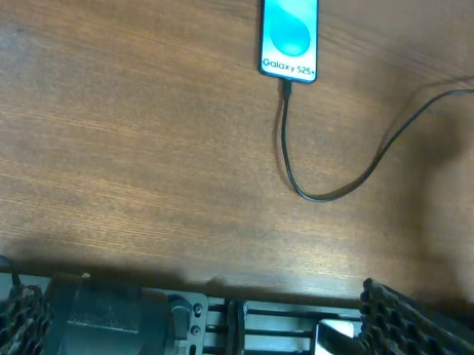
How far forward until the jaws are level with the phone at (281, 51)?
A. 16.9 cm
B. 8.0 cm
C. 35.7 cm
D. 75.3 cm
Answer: C
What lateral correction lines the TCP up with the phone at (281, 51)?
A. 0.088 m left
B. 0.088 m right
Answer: B
